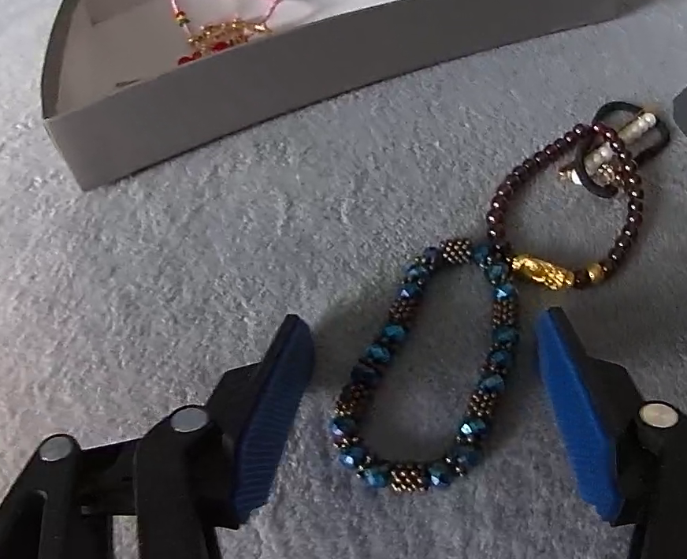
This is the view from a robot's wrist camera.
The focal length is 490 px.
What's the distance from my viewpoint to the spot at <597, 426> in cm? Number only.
7.2
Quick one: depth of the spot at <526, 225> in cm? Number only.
14.2
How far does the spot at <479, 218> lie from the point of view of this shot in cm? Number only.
14.6
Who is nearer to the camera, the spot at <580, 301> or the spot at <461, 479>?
spot at <461, 479>
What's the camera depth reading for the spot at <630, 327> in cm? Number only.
11.7
